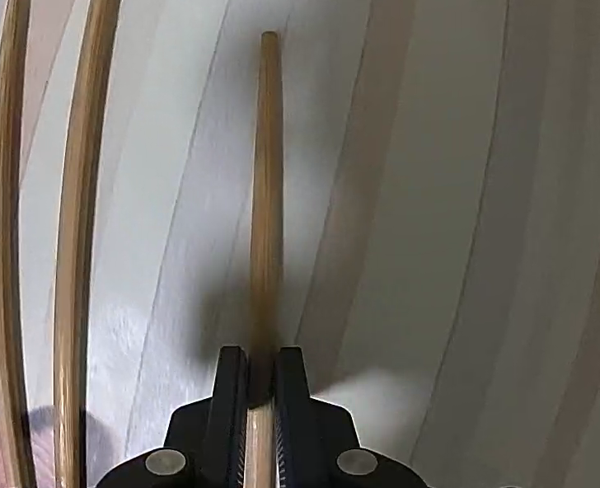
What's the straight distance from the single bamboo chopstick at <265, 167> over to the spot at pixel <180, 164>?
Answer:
About 2.2cm.
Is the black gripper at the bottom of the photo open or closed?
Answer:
The gripper is closed around an object.
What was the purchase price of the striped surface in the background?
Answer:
The price of the striped surface cannot be determined from the photo.
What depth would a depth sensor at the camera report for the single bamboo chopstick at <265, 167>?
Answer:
About 12.9cm.
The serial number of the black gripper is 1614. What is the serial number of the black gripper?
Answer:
1614
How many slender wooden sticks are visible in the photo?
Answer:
Three sticks
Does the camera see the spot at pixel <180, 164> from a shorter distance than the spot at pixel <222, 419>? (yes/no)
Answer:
No.
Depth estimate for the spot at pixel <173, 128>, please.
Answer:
About 12.7cm.
